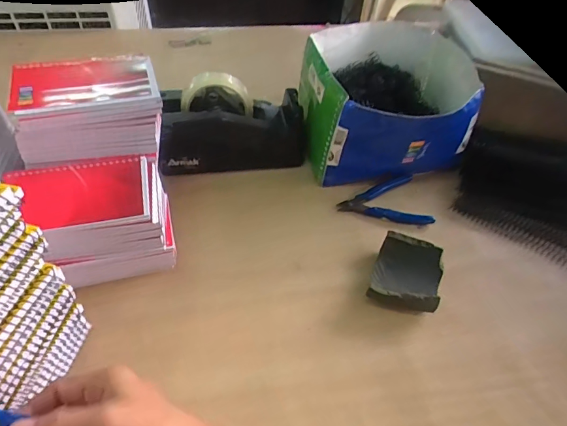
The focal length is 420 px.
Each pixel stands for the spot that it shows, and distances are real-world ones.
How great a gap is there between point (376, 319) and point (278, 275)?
4.87 inches

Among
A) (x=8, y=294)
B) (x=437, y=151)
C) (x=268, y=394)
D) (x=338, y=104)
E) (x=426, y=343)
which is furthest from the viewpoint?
(x=437, y=151)

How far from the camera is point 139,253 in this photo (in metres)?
0.441

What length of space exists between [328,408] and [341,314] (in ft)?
0.322

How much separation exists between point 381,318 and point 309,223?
163mm

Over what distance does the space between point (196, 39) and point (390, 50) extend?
0.416 meters

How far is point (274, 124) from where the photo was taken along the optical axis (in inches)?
23.76

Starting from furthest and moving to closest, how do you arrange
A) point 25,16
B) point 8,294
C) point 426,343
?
1. point 25,16
2. point 426,343
3. point 8,294

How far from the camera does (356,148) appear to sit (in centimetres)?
54.4

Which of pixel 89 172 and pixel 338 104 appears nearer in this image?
pixel 89 172

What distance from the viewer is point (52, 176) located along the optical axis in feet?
1.416

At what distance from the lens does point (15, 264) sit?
311 mm

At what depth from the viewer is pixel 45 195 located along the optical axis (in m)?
0.418

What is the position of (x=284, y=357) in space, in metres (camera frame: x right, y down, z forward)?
(0.001, 0.149, 0.429)

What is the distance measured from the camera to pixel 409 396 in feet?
1.358

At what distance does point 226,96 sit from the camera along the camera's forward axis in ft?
1.848

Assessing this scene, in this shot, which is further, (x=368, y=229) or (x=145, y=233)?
(x=368, y=229)

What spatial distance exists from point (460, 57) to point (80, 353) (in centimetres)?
61.9

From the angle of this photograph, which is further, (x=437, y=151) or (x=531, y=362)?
(x=437, y=151)

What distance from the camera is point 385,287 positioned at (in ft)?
1.542

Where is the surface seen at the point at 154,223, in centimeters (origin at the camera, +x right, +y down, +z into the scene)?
(-12.7, 1.0, 40.9)

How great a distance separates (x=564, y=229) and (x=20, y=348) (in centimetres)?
64.3

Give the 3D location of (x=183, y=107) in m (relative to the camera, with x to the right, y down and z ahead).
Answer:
(-0.135, -0.143, 0.564)
